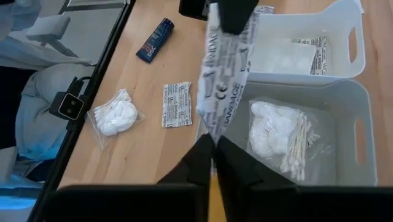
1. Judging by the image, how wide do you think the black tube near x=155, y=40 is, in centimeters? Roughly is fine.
It's about 3 cm across.
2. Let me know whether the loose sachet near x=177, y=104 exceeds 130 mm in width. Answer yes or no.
no
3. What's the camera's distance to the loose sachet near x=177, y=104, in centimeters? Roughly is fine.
Estimated at 38 cm.
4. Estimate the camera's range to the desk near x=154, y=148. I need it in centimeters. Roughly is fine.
35 cm.
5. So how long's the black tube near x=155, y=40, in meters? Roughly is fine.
That's around 0.11 m.
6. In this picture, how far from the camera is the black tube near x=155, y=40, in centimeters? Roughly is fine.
It's 43 cm away.
